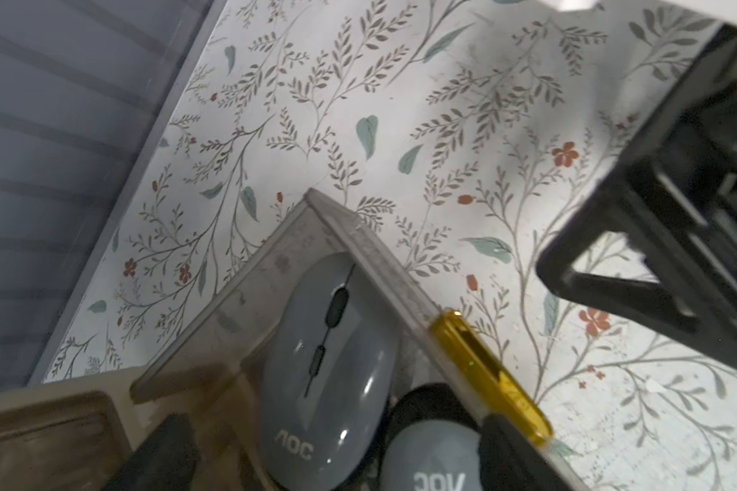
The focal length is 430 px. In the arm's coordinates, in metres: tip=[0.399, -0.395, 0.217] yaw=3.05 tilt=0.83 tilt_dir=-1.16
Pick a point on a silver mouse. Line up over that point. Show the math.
Silver mouse: pixel (330, 360)
Where the gripper would land: (485, 348)
Error right in the image ≈ -0.045 m
Error up in the image ≈ 0.003 m
Image right, in the arm's axes = (cos(yaw), sin(yaw)) = (cos(3.05), sin(3.05)) = (-0.996, 0.091)
Image up, in the arm's axes = (-sin(yaw), cos(yaw)) = (-0.091, -0.996)
Move = error right × image right + error up × image up = -0.045 × (-0.996, 0.091) + 0.003 × (-0.091, -0.996) = (0.045, -0.007) m
New position = tip + move = (0.399, -0.395) + (0.045, -0.007) = (0.444, -0.402) m
Distance to move = √(0.045² + (-0.007)²) = 0.046 m
Already lined up (within 0.02 m)? 0.046 ≥ 0.02, so no
